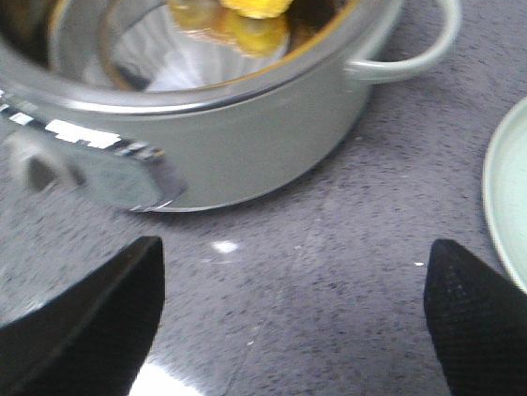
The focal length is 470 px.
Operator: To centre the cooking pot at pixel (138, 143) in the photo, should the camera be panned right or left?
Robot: left
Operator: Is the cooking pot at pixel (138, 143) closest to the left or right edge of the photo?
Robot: left
